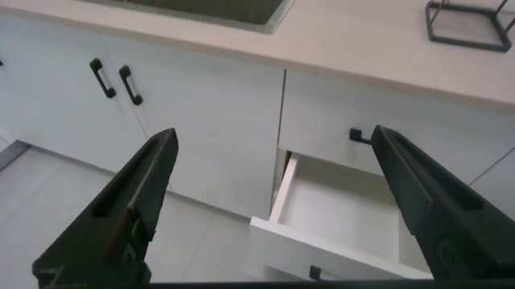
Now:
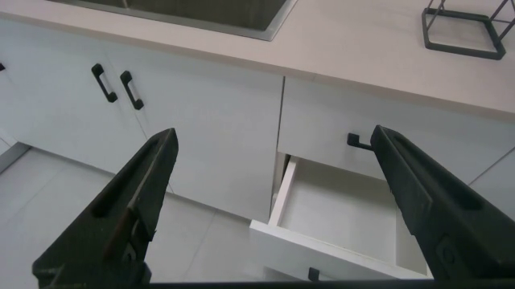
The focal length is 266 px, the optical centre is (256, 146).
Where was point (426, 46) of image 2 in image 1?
[430, 39]
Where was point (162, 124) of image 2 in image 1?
[162, 120]
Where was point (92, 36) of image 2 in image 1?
[90, 30]
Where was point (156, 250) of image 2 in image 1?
[156, 249]
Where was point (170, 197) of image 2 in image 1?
[170, 196]
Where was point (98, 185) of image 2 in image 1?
[97, 184]
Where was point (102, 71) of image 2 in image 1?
[101, 66]
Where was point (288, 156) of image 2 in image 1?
[289, 153]
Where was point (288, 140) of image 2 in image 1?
[289, 136]
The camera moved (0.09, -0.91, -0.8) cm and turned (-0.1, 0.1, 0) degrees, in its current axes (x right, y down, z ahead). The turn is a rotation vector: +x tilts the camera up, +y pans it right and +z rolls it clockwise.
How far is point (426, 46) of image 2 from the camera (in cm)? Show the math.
Match in image 1: (430, 39)
Lens distortion: small
Without the rotation = (430, 39) rotated by (0.1, -0.1, 0) degrees = (429, 39)
Disparity in y = 39 - 46 = -7 px, too small to triangulate
Depth by eye: about 42.7 cm
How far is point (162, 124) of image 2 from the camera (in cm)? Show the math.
Match in image 1: (162, 120)
Lens distortion: small
Without the rotation = (162, 120) rotated by (0.1, -0.1, 0) degrees = (161, 120)
Disparity in y = 120 - 124 = -4 px, too small to triangulate
Depth by eye: about 62.8 cm
